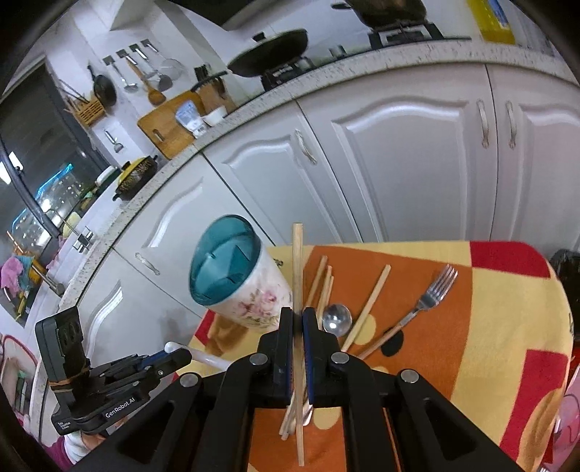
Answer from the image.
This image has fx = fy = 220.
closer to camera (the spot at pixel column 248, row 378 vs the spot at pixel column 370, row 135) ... The spot at pixel column 248, row 378
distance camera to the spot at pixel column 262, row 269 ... 260 millimeters
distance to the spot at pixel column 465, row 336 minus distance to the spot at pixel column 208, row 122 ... -644 millimeters
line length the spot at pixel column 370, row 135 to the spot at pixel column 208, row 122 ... 753 millimeters
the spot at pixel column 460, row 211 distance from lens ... 466 millimeters
